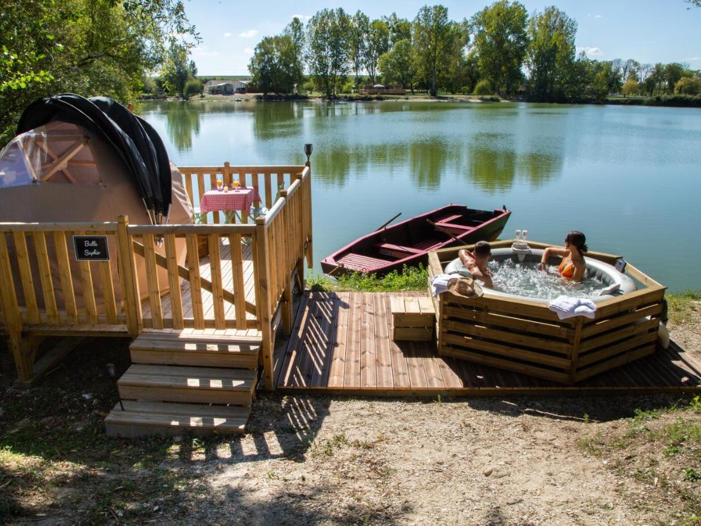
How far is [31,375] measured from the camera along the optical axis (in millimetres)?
5799

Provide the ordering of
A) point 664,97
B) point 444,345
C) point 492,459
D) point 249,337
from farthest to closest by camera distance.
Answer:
point 664,97, point 444,345, point 249,337, point 492,459

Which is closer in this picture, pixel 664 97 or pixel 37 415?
pixel 37 415

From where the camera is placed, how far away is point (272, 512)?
357 centimetres

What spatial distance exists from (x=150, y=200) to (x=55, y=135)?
4.67ft

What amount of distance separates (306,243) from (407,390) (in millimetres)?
3745

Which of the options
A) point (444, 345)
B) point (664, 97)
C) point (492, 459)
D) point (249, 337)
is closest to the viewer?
point (492, 459)

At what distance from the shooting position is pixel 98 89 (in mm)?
14908

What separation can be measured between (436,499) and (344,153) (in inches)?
1097

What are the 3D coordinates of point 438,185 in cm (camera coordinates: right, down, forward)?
(379, -335, 2286)

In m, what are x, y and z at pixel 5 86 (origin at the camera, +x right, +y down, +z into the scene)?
(-5.19, -2.66, 7.82)

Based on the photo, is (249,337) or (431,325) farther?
(431,325)

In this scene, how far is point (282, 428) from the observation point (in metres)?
4.97

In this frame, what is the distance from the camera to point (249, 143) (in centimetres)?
3507

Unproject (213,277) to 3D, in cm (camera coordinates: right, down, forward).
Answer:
(-138, 15, 528)

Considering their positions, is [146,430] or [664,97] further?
[664,97]

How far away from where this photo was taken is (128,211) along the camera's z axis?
6.25 metres

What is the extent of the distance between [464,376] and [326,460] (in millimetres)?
2201

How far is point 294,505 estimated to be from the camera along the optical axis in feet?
12.0

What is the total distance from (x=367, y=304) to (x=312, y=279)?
2.47m

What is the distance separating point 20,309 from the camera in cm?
575

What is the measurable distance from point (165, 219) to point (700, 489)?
19.7 feet

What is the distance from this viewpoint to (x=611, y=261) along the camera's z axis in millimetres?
7821
